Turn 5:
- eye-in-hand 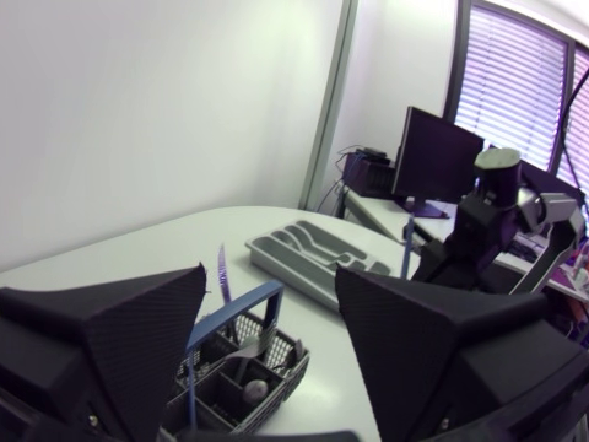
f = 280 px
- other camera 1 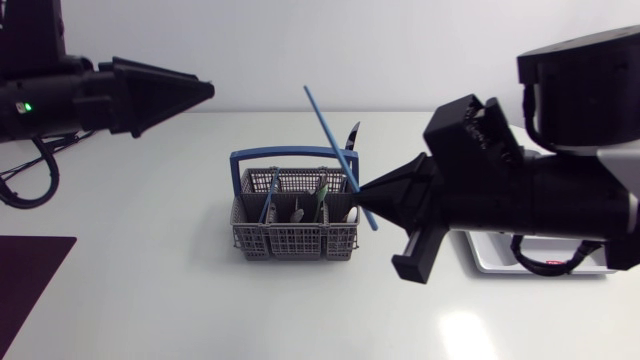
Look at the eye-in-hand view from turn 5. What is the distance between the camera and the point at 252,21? 77.7 centimeters.
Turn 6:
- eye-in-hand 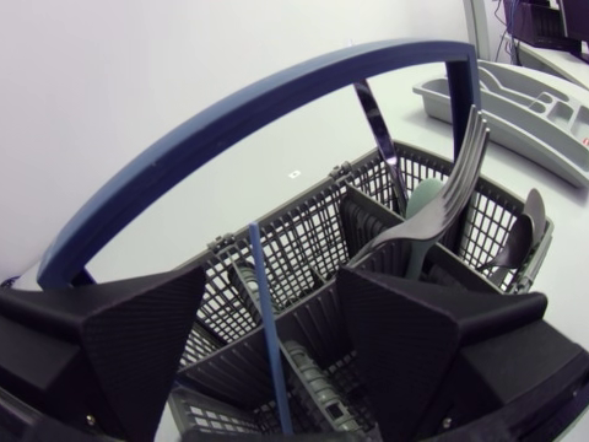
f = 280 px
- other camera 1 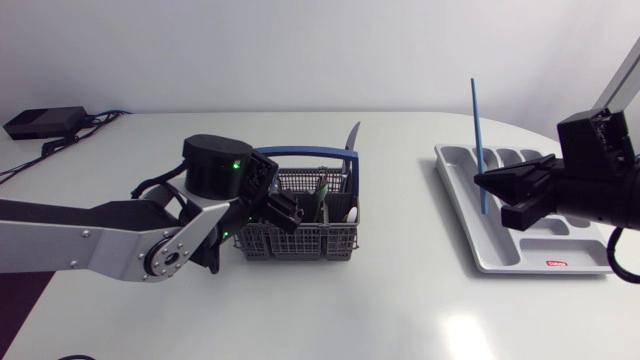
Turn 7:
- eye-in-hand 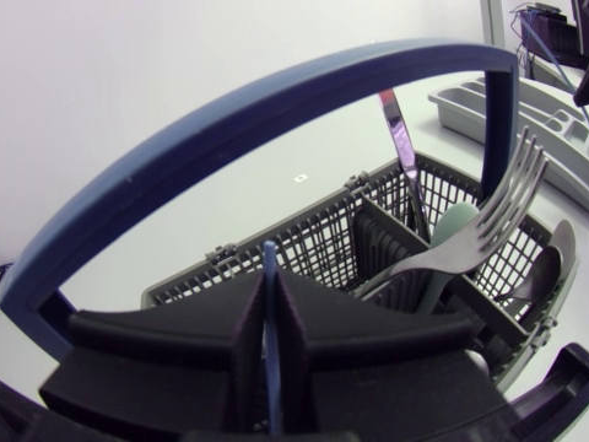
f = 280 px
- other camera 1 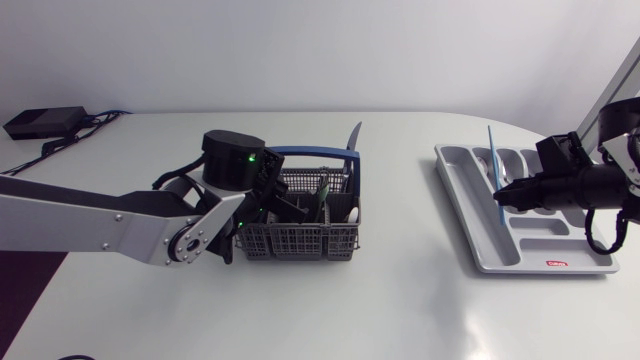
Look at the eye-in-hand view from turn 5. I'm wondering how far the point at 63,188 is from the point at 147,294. 68.3 centimeters.
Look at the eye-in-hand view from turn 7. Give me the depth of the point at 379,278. 12.9 centimeters.
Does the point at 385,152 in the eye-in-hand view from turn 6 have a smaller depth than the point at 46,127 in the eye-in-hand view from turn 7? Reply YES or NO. YES.
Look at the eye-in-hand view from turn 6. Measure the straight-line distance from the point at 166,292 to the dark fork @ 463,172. 11.4 centimeters.
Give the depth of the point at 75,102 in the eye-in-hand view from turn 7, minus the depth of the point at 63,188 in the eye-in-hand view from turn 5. -10.0 centimeters.
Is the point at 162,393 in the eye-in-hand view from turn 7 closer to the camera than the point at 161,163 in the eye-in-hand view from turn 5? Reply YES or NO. YES.
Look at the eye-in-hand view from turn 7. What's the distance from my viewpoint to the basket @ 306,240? 19.9 centimeters.
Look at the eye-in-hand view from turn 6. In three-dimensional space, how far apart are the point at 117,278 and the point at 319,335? 36.1 centimeters.
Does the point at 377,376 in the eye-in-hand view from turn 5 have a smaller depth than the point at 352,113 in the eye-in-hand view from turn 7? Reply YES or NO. YES.
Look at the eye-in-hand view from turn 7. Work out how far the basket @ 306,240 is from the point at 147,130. 49.3 centimeters.
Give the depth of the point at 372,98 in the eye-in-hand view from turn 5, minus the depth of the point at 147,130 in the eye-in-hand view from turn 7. 158.2 centimeters.
